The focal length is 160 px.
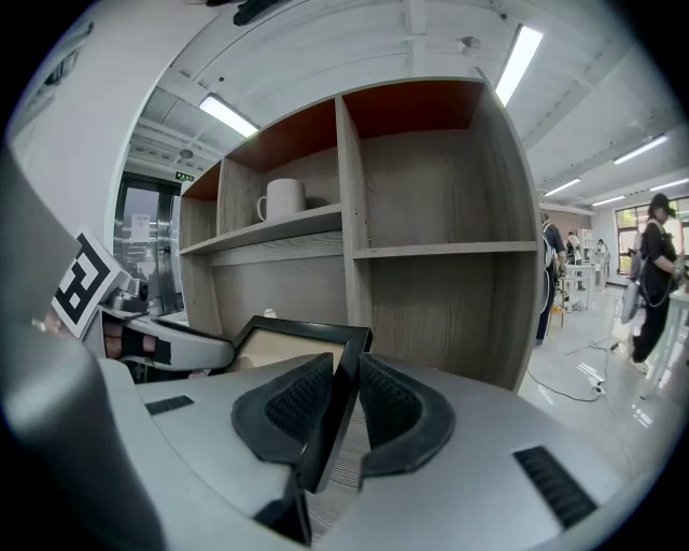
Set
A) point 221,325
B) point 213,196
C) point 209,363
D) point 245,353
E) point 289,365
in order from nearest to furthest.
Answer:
point 289,365
point 209,363
point 245,353
point 213,196
point 221,325

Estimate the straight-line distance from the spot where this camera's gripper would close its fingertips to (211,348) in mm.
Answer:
115

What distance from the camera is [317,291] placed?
388 mm

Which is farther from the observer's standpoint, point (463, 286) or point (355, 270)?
point (463, 286)

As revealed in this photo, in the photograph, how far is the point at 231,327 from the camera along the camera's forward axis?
1.750ft

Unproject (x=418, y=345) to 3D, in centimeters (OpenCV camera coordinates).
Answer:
(15.6, 15.6, 31.9)

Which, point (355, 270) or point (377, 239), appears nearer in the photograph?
point (355, 270)

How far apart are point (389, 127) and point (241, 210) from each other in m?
0.400

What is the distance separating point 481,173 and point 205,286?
2.931 feet

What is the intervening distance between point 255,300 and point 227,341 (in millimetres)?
367

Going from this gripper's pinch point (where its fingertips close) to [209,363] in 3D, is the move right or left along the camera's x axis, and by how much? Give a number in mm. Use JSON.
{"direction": "left", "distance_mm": 114}

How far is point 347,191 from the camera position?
0.204 meters

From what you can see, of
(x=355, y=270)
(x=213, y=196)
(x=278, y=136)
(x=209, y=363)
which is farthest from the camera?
(x=213, y=196)

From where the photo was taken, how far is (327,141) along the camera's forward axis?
1.026 ft

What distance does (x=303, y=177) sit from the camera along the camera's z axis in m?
0.373

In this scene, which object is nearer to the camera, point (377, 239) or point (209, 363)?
point (209, 363)

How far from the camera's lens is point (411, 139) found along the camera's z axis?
10.97 inches

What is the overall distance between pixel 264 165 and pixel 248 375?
498mm

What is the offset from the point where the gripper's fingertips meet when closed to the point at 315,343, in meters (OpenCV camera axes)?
(-0.018, 0.004, 0.020)

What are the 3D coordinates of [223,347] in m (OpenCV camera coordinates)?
(-0.117, 0.069, 0.125)

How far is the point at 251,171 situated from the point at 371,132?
0.336 metres

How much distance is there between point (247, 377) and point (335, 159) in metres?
0.425

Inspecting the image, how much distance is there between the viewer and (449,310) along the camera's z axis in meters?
0.292

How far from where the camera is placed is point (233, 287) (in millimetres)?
501

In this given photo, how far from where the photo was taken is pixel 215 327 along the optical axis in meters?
0.534

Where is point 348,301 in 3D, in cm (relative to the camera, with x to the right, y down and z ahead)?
(0.3, 3.8, 21.8)

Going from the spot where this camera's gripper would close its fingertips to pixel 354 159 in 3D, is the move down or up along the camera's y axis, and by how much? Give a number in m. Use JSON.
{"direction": "up", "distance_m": 0.247}
